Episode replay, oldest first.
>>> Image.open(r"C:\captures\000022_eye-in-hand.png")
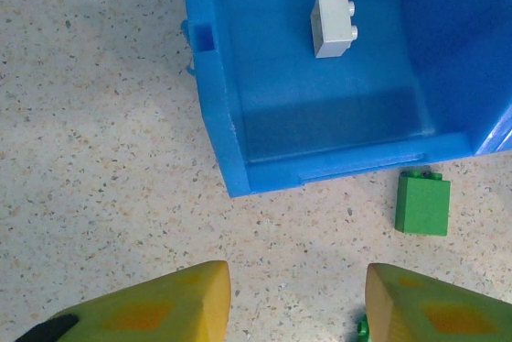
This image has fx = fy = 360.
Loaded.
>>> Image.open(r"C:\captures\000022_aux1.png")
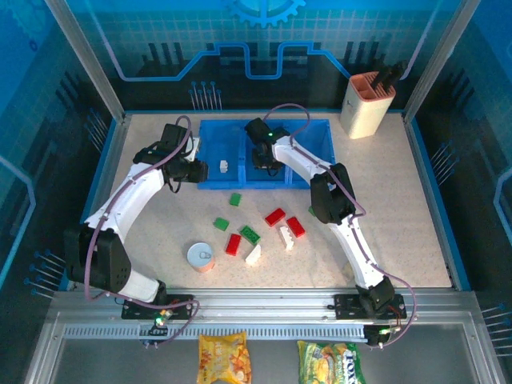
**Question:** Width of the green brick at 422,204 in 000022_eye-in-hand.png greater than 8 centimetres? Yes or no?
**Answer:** no

